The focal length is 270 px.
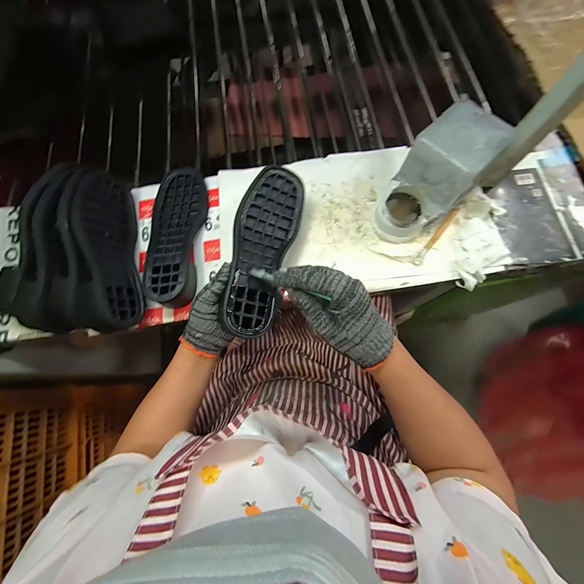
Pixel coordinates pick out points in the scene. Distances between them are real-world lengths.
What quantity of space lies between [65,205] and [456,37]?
910 mm

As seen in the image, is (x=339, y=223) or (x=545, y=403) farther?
(x=545, y=403)

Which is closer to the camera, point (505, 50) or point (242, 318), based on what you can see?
point (242, 318)

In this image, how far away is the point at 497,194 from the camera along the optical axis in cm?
49.7

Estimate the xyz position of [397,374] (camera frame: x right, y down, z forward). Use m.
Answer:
(0.112, 0.088, 0.290)

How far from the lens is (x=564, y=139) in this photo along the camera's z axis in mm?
505

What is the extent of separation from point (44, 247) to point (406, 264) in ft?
1.780

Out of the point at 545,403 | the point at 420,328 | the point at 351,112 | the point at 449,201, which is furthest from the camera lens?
the point at 420,328

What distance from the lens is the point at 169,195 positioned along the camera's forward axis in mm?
497

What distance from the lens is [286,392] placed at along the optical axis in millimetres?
417

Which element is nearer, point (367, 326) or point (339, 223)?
point (367, 326)

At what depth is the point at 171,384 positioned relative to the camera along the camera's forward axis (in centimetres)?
37.3

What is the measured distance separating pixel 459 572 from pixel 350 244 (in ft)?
1.273

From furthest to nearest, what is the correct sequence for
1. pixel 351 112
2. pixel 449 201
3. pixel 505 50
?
1. pixel 351 112
2. pixel 505 50
3. pixel 449 201

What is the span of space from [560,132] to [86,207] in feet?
2.746

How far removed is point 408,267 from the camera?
443mm

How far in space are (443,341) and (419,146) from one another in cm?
102.2

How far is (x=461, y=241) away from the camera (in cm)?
45.1

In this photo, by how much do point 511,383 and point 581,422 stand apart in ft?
0.677

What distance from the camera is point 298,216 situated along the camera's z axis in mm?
424

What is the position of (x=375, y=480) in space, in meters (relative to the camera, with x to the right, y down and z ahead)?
(0.076, 0.170, 0.245)

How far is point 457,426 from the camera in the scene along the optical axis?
296 millimetres

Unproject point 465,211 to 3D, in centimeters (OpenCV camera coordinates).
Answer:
(30.6, -14.2, 47.9)
